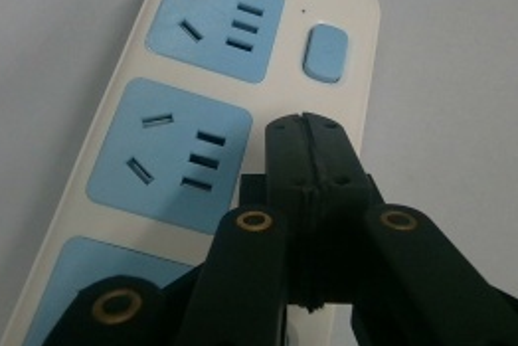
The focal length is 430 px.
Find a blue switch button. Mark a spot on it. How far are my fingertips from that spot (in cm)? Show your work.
Where the fingertips would meet: at (300, 149), depth ≈ 11.2 cm
Blue switch button: at (323, 66), depth ≈ 12.4 cm
Ahead = object depth − fingertip depth = 12.4 − 11.2 = 1.2 cm
Right of the fingertips ≈ 0.8 cm
Down from the fingertips ≈ -2.3 cm
Total distance = √(ahead² + right² + down²) = √(1.2² + 0.8² + (-2.3)²) = 2.7 cm
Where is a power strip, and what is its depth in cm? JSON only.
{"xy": [254, 40], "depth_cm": 12.4}
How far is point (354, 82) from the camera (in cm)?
12.6
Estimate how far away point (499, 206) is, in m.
0.15
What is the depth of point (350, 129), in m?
0.12
